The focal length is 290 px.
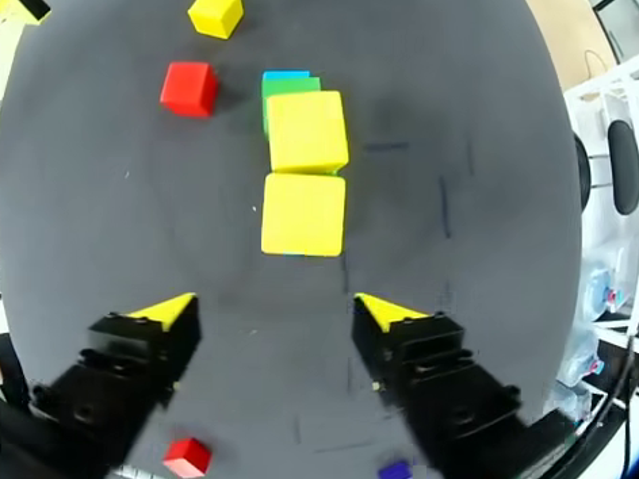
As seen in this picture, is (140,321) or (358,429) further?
(358,429)

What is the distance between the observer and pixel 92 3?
149 mm

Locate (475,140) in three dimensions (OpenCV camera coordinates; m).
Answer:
(0.132, -0.076, 0.202)

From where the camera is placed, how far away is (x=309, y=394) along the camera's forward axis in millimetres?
208

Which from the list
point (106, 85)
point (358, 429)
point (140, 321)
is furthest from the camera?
point (358, 429)

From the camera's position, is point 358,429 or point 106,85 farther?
point 358,429

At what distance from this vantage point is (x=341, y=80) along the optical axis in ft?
0.617

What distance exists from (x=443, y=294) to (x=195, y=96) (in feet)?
0.753

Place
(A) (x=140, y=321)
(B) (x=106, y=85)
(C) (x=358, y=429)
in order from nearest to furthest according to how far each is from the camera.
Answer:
(A) (x=140, y=321)
(B) (x=106, y=85)
(C) (x=358, y=429)

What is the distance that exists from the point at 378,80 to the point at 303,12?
0.281 ft

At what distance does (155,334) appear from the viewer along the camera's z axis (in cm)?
6.8

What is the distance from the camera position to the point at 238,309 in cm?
19.6

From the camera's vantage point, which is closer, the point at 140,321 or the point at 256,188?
the point at 140,321

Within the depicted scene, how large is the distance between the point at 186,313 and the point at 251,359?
0.130 m

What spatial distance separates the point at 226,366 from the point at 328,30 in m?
0.277

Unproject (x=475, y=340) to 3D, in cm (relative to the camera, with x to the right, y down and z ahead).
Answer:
(14.1, 9.4, 21.9)

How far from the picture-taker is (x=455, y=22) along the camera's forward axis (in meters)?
0.190

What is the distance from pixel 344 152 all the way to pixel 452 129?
144 millimetres

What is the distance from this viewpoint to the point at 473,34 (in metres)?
0.192

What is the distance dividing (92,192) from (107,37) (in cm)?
15.3

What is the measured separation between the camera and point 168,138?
179 millimetres

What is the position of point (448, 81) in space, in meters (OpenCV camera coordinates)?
(0.113, -0.125, 0.195)

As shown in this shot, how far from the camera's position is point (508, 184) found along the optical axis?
208 millimetres
